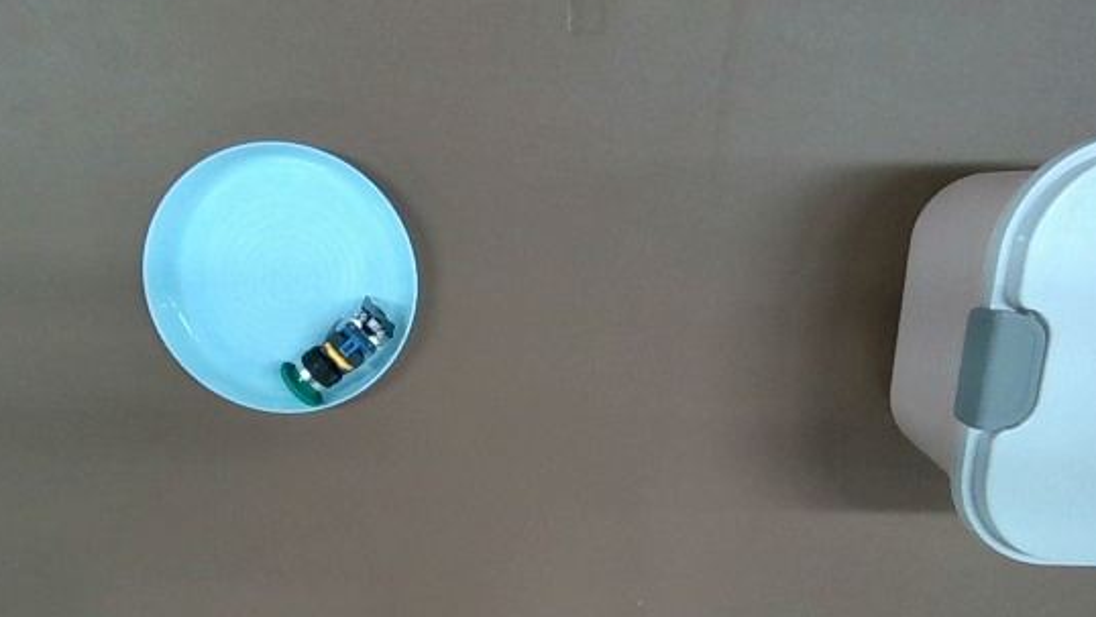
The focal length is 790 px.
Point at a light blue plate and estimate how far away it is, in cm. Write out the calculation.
Pixel: (274, 237)
Edge pixels: (143, 277), (416, 277)
Apparent size = 416 - 143 = 273 px
True size ≈ 18.7 cm
Depth = focal length * true size / apparent size = 790 * 18.7 / 273 = 54.1 cm
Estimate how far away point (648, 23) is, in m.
0.509
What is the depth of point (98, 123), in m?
0.525
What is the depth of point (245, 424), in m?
0.581
